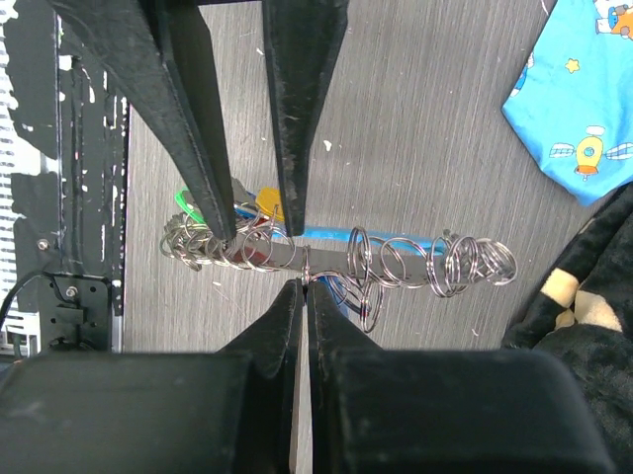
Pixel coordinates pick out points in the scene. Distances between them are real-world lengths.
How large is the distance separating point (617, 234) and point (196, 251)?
0.425m

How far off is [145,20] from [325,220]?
1.087ft

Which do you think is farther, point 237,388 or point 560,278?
point 560,278

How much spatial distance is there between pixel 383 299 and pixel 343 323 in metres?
0.344

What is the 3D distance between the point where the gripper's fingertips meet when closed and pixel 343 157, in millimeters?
263

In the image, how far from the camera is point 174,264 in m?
0.407

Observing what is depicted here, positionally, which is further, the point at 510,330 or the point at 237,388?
the point at 510,330

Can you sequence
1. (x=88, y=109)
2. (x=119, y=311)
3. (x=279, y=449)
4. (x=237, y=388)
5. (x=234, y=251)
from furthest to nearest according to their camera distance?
(x=119, y=311) > (x=88, y=109) > (x=234, y=251) > (x=279, y=449) > (x=237, y=388)

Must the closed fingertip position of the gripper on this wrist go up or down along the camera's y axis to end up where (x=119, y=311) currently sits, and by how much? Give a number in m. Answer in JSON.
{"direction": "down", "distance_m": 0.058}

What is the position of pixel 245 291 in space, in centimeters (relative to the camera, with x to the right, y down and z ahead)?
(-7.0, 5.4, 41.9)

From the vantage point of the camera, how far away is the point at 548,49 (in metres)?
0.362

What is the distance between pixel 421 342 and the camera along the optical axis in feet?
1.472

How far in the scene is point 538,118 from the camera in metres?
0.372

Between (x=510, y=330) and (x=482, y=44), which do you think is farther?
(x=510, y=330)

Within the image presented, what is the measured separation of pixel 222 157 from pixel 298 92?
4.5 centimetres

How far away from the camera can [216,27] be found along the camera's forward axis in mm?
352

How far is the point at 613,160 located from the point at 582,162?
2.5cm

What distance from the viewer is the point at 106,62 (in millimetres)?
84

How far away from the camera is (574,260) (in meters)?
0.417

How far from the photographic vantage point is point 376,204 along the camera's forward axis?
0.404 meters

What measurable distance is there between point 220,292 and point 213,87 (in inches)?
12.46

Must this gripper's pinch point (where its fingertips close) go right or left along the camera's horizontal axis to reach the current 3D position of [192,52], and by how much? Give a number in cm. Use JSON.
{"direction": "left", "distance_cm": 3.0}

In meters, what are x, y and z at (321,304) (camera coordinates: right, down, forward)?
(0.003, 0.018, 0.113)

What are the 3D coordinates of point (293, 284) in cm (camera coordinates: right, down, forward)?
(-0.6, 1.5, 13.5)

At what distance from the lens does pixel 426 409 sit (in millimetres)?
31

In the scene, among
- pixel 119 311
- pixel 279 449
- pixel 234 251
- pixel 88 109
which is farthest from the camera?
pixel 119 311

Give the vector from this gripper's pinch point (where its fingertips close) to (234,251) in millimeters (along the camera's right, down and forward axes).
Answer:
(-30, -14, 16)
